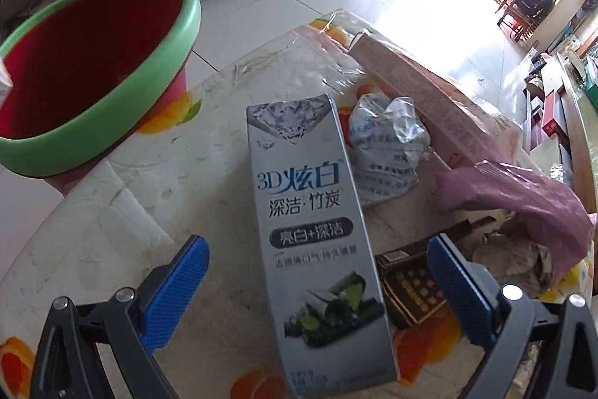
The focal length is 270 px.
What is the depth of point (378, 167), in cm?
14.5
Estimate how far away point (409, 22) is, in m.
1.31
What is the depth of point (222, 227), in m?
0.14
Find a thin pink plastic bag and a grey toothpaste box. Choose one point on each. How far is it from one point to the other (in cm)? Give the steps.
Thin pink plastic bag: at (547, 210), depth ≈ 11.7 cm
Grey toothpaste box: at (324, 290), depth ≈ 9.9 cm
Offset across the image ≈ 13.9 cm
Depth offset = 11.7 - 9.9 = 1.8 cm
Total distance = sqrt(offset across the image^2 + depth offset^2) = sqrt(13.9^2 + 1.8^2) = 14.0 cm
